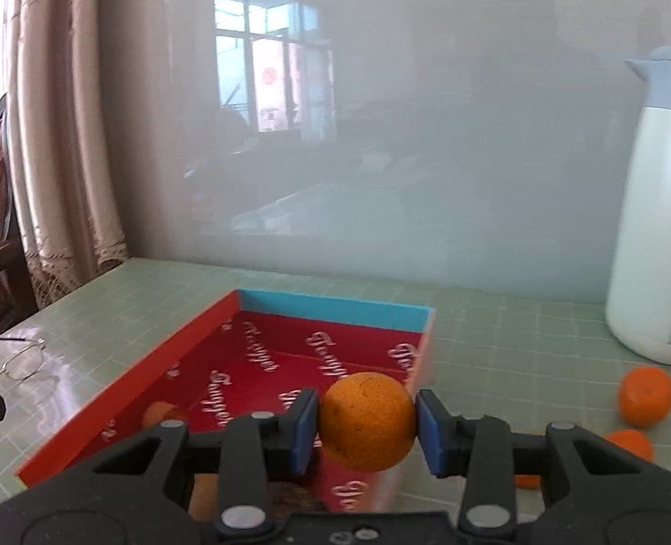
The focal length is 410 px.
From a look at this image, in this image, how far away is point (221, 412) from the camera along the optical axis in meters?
0.28

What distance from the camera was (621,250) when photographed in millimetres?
299

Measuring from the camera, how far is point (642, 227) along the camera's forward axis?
0.27 m

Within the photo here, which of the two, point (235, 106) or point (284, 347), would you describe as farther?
point (235, 106)

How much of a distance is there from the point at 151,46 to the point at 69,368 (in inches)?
19.67

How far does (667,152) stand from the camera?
9.13 inches

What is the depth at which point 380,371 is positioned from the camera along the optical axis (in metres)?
0.31

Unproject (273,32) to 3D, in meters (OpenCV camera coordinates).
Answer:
(-0.084, -0.304, 0.461)

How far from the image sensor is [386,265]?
503 millimetres

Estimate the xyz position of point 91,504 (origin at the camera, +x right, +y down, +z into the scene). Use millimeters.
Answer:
(-42, 37, 52)

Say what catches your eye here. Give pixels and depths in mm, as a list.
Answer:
- red box [165,351]: 266 mm

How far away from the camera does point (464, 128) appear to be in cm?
40.7

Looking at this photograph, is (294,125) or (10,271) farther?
(10,271)

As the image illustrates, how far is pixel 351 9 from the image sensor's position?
0.41m

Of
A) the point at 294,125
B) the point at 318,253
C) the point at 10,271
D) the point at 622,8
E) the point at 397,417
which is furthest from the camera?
the point at 10,271

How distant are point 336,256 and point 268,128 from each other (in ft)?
0.62

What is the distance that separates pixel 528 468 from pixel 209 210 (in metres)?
0.59

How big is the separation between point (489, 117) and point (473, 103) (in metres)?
0.02
